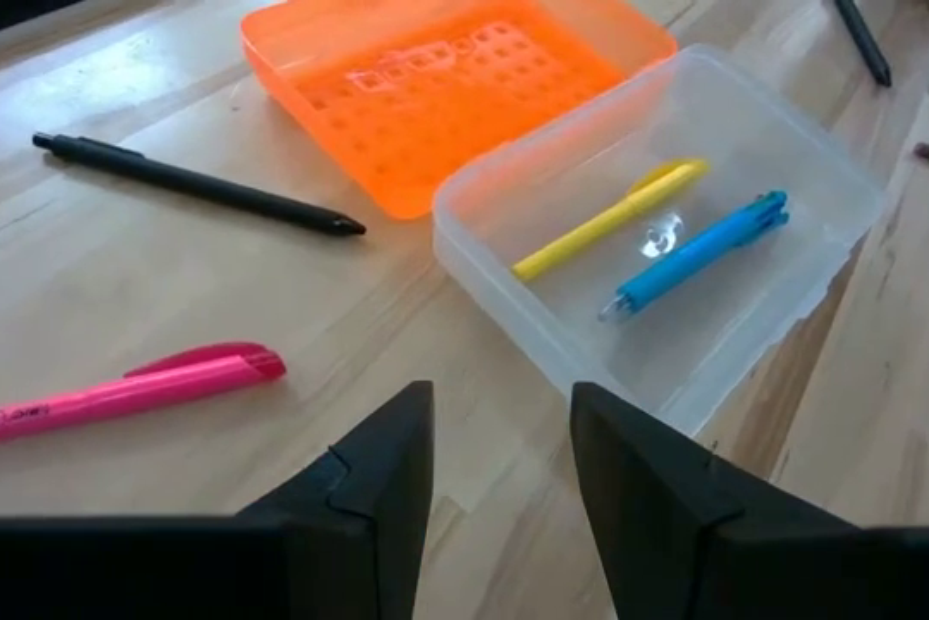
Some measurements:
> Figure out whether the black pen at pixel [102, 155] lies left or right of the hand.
left
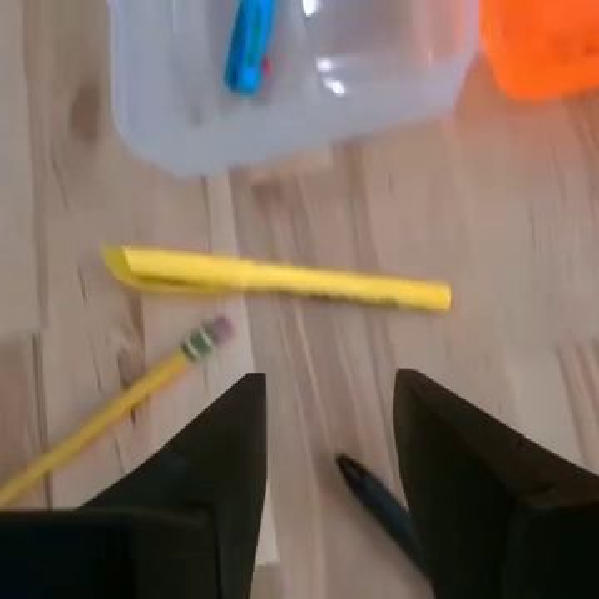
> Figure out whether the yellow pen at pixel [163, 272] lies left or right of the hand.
left
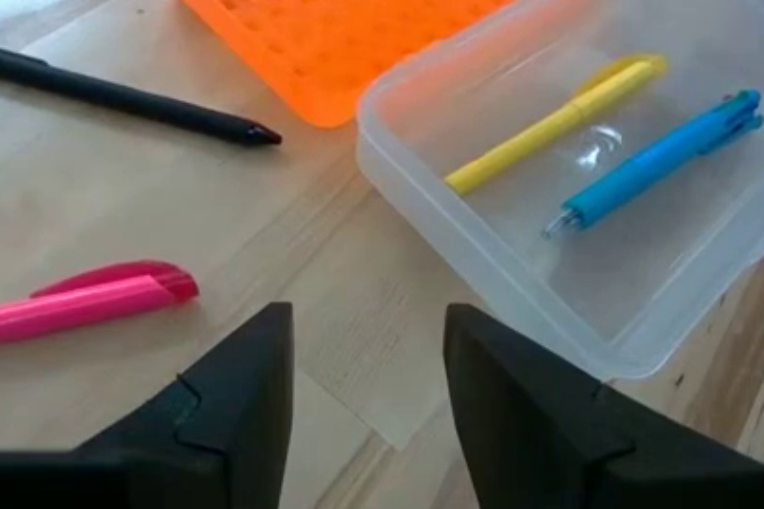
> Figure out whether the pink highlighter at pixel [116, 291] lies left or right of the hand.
left
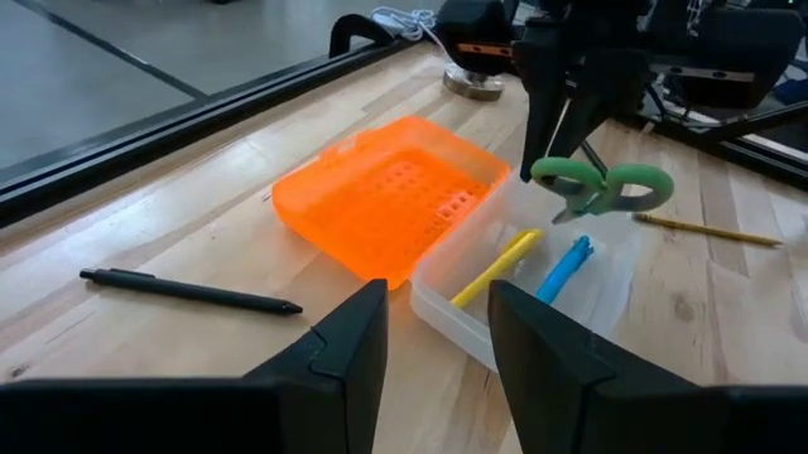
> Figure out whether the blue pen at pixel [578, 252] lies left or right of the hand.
right
